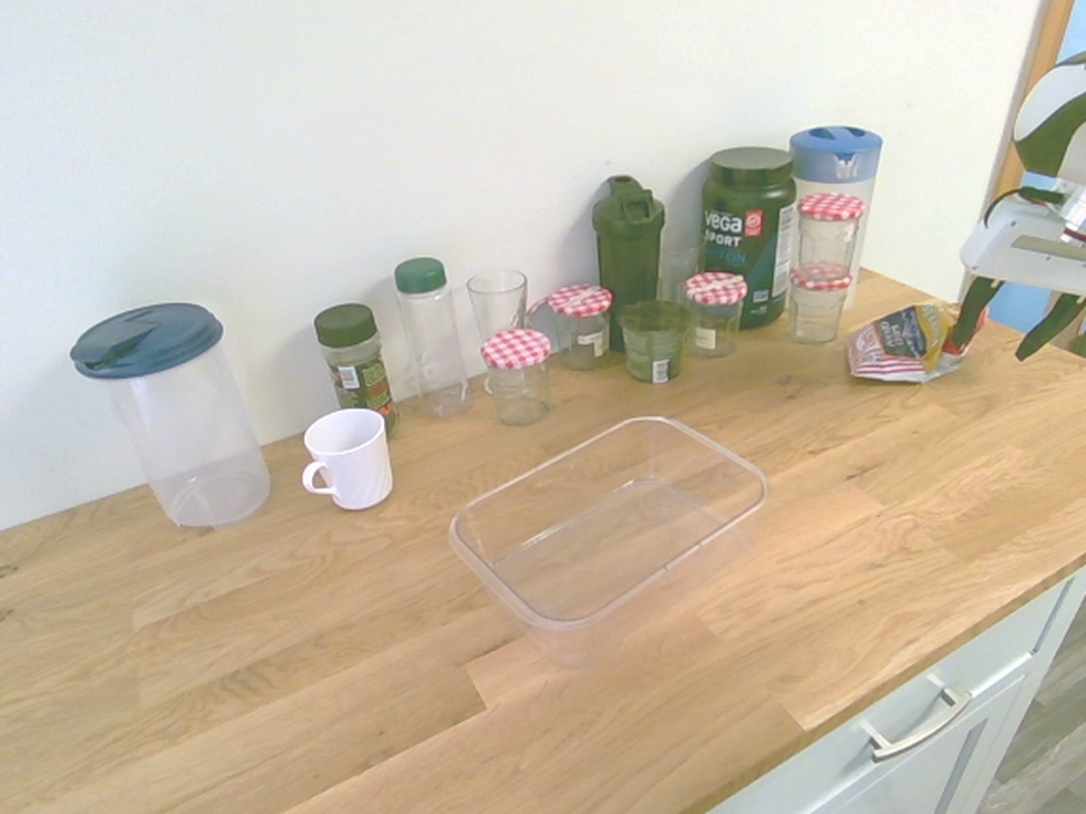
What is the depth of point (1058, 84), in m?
0.616
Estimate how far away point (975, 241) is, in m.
0.782
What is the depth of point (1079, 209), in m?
0.732
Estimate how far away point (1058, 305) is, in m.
0.840
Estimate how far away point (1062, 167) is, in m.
0.643
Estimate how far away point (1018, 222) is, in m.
0.753
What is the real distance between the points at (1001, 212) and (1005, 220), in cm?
1.0
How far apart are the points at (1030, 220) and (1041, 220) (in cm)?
1.2
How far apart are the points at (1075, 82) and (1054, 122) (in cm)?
3.0
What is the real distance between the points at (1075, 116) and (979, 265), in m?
0.210
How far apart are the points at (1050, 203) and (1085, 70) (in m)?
0.189
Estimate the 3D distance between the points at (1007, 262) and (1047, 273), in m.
0.049
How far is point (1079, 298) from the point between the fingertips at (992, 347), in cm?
9.8
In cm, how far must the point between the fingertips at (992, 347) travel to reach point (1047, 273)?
11.1
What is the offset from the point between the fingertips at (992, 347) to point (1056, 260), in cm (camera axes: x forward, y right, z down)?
-9.9, 1.1, -7.8
